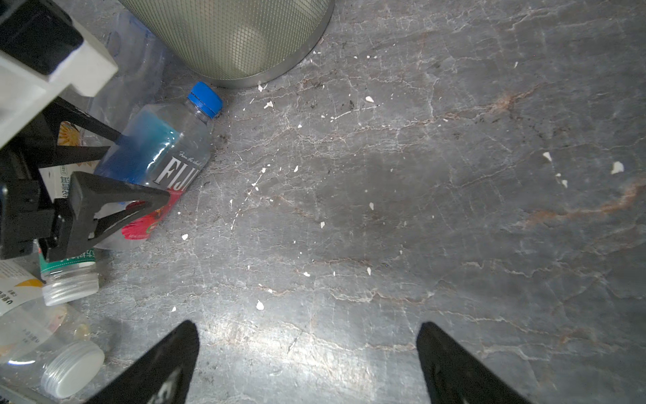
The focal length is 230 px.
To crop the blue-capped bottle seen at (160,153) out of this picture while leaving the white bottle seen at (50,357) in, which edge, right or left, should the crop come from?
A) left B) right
B) right
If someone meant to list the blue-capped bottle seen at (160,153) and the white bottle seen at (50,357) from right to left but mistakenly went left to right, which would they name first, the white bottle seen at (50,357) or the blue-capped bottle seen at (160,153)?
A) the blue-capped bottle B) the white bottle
B) the white bottle
